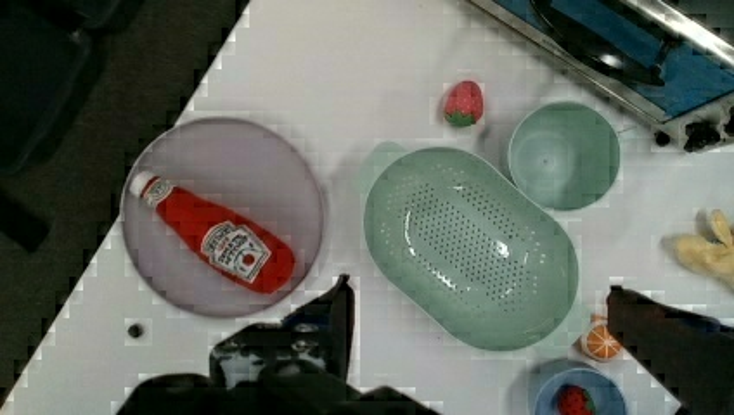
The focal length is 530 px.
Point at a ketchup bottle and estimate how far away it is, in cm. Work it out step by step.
Location: (243, 251)
Opposite edges: (196, 252), (223, 208)
Size in pixels = sqrt((223 - 196)^2 + (252 - 208)^2) = 52 px
Physical size ≈ 4.6 cm
Distance = focal length * physical size / size in pixels = 530 * 4.6 / 52 = 46.9 cm
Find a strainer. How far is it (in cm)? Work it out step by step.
Location: (430, 234)
Opposite edges: (367, 159), (558, 325)
Size in pixels = sqrt((558 - 367)^2 + (325 - 159)^2) = 253 px
Physical size ≈ 23.0 cm
Distance = focal length * physical size / size in pixels = 530 * 23.0 / 253 = 48.2 cm
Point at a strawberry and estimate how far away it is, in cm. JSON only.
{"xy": [463, 109], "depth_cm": 50.1}
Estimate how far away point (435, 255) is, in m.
0.46
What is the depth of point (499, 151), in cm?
52.7
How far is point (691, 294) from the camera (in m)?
0.53
